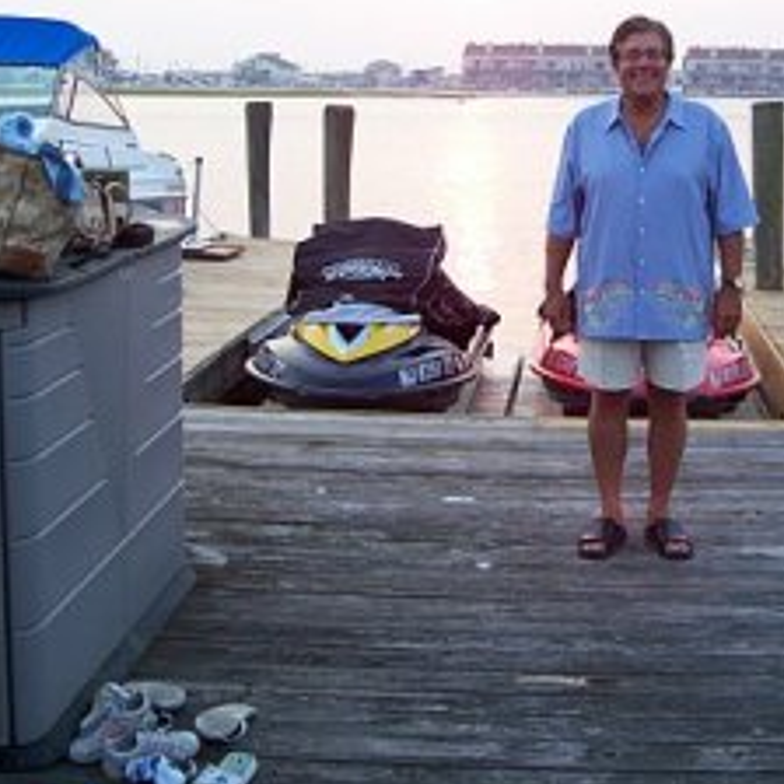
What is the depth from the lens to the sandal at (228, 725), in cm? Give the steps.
Edge pixels: (192, 723), (256, 715)
Physical size across the view ≈ 15.2 cm
Size in pixels = sqrt((256 - 192)^2 + (723 - 715)^2) = 64 px
Focal length ≈ 1370 px
Depth = focal length * physical size / size in pixels = 1370 * 15.2 / 64 = 325.4 cm
